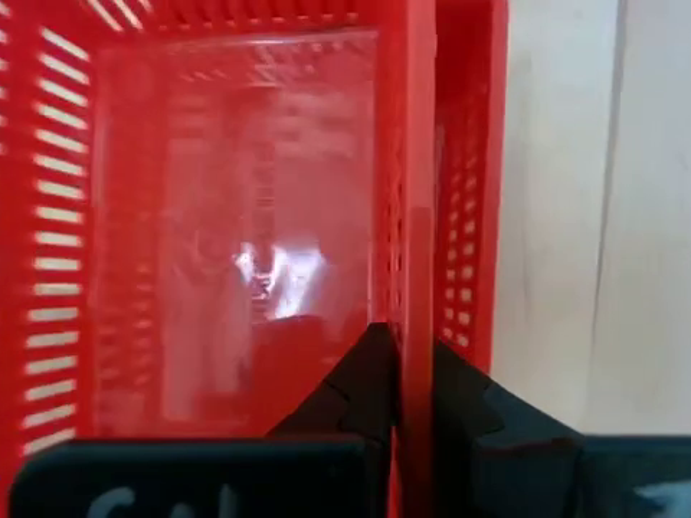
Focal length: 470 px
Operator: Which is nearest the camera out of the surface at <518, 430> and the surface at <606, 311>?
a. the surface at <518, 430>
b. the surface at <606, 311>
Robot: a.
Operator: Find the distance between the surface at <540, 390> and the camera.
a. 14.8 inches
b. 7.1 inches
c. 63.3 inches
d. 30.6 inches
Robot: b.
Operator: So how far away from us is the surface at <285, 49> in this picture?
a. 4.6 inches
b. 7.6 inches
c. 12.4 inches
Robot: b.
Operator: Can you tell how far the surface at <290, 112> is from the camera?
a. 5.0 inches
b. 7.5 inches
c. 11.3 inches
Robot: b.
Operator: Tell me if the surface at <169, 369> is nearer to the camera than 10 inches.
a. No
b. Yes
Robot: b.
Operator: What depth does the camera see the surface at <565, 412> at?
a. 10.4 inches
b. 7.1 inches
Robot: b.
